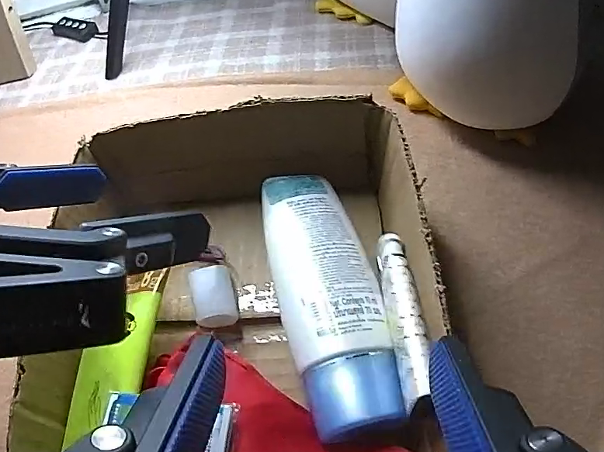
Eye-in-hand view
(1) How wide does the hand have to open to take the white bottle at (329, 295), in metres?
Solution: 0.044m
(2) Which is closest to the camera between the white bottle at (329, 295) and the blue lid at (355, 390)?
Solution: the blue lid
